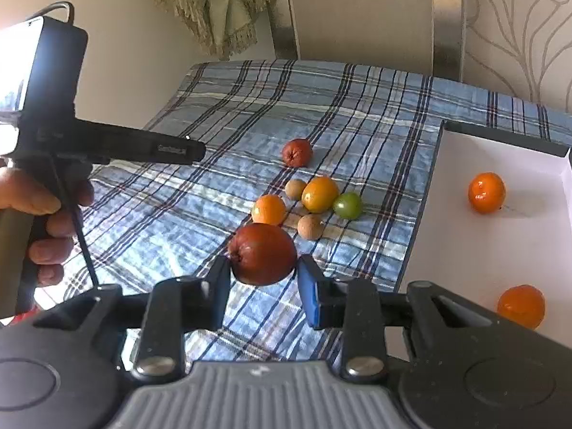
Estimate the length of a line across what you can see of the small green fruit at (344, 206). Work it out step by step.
True span ≈ 2.9 cm
Edge pixels: (333, 206), (363, 206)
Span in pixels = 363 - 333 = 30 px
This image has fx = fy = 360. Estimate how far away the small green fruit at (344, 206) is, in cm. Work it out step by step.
Depth = focal length * true span / span in pixels = 360 * 2.9 / 30 = 34.8 cm
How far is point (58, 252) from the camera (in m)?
0.200
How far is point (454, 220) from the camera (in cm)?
30.2
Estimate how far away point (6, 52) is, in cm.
16.5
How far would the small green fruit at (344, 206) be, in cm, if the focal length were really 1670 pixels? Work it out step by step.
Depth = focal length * true span / span in pixels = 1670 * 2.9 / 30 = 161.4 cm
